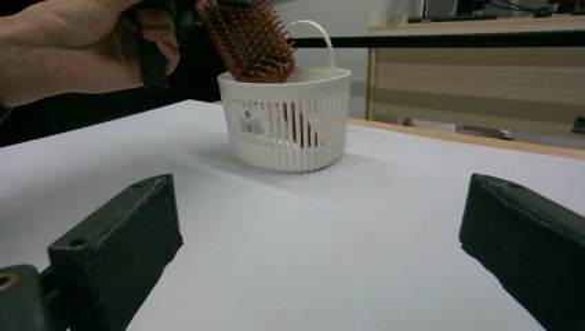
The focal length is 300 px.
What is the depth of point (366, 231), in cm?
24.4
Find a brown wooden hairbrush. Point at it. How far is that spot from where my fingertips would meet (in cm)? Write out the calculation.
Where the fingertips would meet: pixel (315, 188), depth ≈ 11.2 cm
Brown wooden hairbrush: pixel (244, 28), depth ≈ 33.6 cm
Forward = object depth - fingertip depth = 33.6 - 11.2 = 22.4 cm
Right of the fingertips ≈ -6.1 cm
Down from the fingertips ≈ -16.4 cm
Total distance = √(forward² + right² + down²) = √(22.4² + (-6.1)² + (-16.4)²) = 28.4 cm
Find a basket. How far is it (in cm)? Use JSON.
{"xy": [287, 116], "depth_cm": 30.7}
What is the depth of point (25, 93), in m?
0.25
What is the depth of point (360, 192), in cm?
30.0
